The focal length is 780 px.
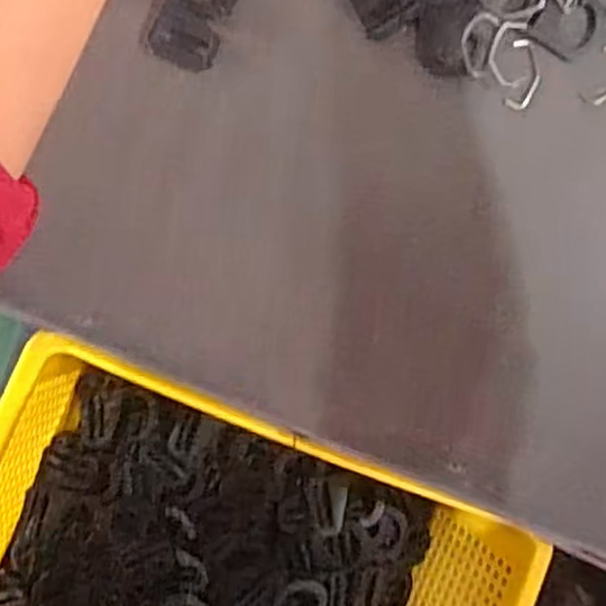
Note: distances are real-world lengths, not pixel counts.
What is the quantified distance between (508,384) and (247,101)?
196 millimetres

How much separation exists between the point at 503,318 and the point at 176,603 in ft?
0.84

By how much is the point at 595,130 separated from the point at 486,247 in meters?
0.09

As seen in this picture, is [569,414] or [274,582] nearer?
[569,414]

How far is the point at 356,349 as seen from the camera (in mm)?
396

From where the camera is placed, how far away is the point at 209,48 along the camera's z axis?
0.37 meters

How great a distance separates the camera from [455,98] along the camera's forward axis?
39.6 centimetres

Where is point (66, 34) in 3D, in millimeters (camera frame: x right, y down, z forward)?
(-85, -96, 270)

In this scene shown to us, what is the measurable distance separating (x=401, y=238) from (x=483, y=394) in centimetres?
9.1

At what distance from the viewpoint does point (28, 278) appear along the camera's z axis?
1.200 feet

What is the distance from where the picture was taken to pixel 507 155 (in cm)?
40.3

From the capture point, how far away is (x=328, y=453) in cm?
40.9

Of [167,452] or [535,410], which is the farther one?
[167,452]

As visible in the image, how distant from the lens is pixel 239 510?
481mm

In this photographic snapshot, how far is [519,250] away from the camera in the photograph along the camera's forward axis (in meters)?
0.41

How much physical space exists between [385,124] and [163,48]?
115 mm

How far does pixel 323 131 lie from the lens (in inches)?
15.06

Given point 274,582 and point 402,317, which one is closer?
point 402,317

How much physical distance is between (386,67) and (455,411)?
0.18 meters

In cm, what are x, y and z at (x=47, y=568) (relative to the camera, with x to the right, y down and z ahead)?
(-15.2, 15.6, 46.3)

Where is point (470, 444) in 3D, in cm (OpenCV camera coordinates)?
(8.5, 7.2, 41.1)
